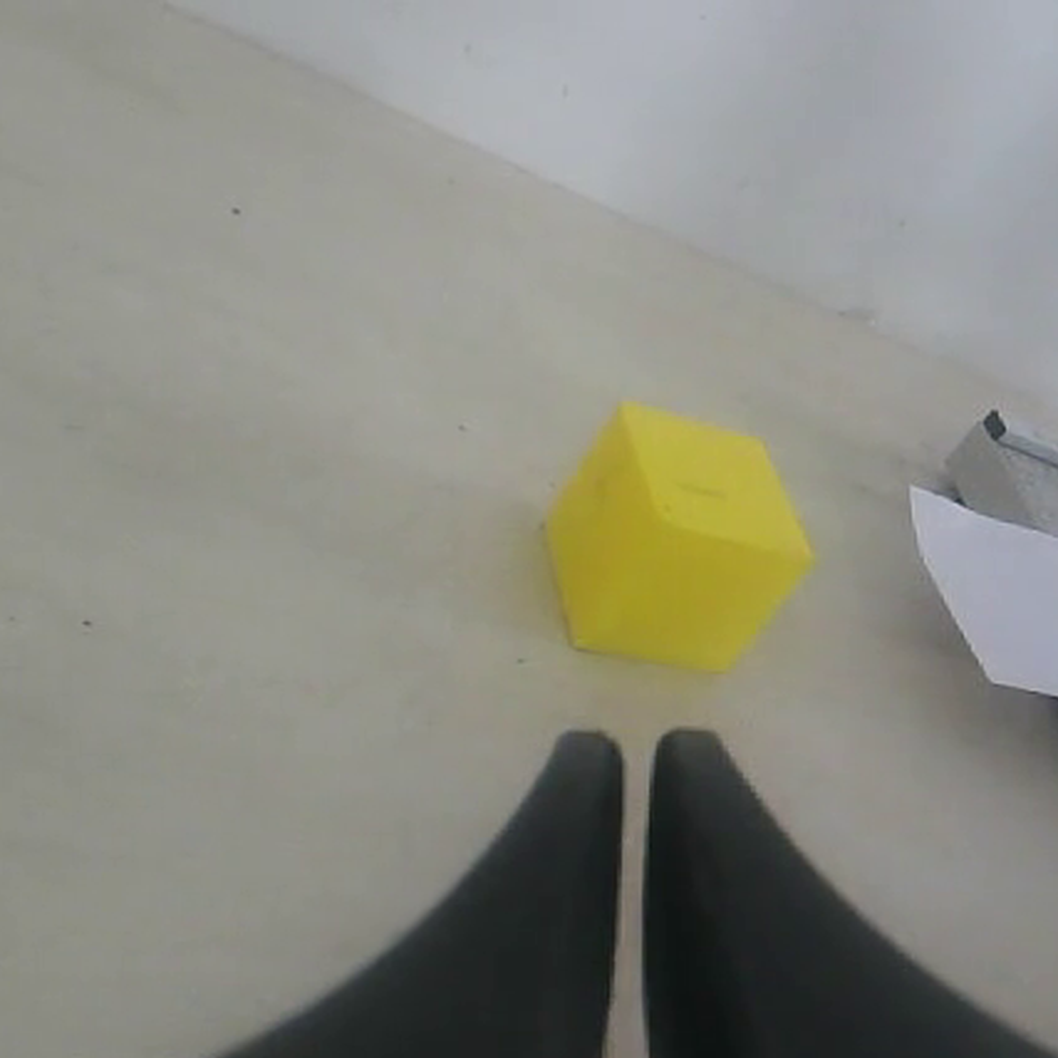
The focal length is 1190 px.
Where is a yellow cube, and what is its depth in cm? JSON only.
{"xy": [675, 533], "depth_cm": 36.3}
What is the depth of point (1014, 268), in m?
0.724
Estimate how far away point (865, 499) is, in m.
0.576
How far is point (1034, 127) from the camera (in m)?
0.660
